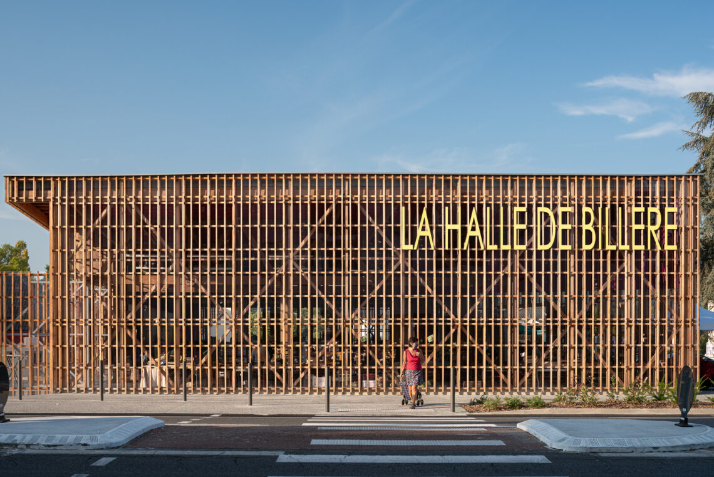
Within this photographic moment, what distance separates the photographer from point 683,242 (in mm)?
18203

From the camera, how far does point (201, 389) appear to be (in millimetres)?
17875

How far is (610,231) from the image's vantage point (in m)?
18.4

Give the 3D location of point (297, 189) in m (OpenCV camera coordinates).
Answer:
(-1.71, -1.41, 18.17)

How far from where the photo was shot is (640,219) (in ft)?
60.3

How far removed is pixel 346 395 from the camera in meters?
17.8

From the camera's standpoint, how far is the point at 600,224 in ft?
59.6

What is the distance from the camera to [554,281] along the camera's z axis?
1833 cm

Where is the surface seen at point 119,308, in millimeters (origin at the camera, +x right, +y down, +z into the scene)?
(-6821, 2013, 18078)

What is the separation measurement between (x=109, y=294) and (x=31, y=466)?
32.9 feet

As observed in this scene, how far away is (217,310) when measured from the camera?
1794 centimetres

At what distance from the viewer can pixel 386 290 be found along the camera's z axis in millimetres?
18047

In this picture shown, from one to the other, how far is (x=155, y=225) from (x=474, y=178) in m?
9.31

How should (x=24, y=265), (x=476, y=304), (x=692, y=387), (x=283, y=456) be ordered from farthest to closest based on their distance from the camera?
(x=24, y=265), (x=476, y=304), (x=692, y=387), (x=283, y=456)

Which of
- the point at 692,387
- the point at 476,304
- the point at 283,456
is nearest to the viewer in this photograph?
the point at 283,456

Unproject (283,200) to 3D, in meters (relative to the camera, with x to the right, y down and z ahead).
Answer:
(-2.11, -1.10, 18.08)

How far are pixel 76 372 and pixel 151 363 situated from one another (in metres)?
2.18

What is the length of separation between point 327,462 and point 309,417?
5399 mm

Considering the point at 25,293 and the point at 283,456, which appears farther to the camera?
the point at 25,293

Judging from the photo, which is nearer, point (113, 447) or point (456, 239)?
point (113, 447)

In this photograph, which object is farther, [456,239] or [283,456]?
[456,239]

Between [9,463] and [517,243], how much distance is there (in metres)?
13.6

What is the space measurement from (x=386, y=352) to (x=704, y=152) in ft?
85.1
